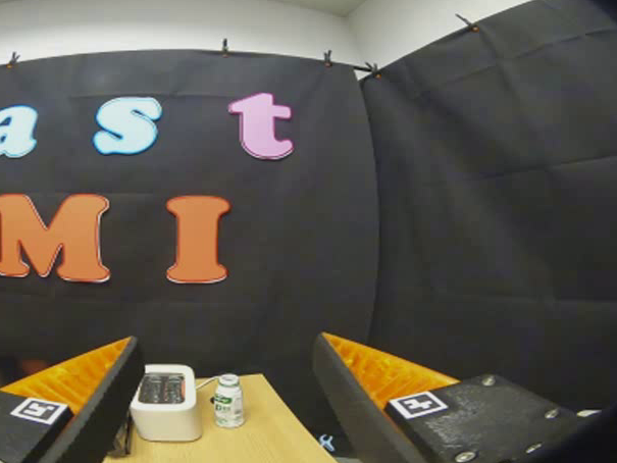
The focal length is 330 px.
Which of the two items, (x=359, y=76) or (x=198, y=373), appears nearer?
(x=198, y=373)

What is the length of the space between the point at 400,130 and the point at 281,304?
2.329ft

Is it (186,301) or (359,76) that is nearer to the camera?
(186,301)

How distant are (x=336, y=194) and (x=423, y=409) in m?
0.929

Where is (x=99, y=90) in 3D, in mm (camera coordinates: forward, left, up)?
(739, 573, 477)

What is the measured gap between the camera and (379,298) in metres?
1.045

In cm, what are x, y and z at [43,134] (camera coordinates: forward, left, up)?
(67.2, 71.4, 32.0)

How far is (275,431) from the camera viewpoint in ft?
1.806

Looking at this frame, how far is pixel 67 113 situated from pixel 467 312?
4.151ft

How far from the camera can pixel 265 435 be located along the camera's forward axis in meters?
0.535

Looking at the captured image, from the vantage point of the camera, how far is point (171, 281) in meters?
0.800

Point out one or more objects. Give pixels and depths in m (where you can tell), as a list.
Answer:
- little bottle (228, 399): 0.541 m
- small white boxy appliance (164, 402)

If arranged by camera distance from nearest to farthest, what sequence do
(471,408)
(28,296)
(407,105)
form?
(471,408) < (28,296) < (407,105)

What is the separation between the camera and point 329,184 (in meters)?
0.987

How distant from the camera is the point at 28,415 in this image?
0.055 m

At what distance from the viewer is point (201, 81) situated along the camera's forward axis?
33.78 inches

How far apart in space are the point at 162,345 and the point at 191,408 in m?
0.359

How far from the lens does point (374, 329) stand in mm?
1047
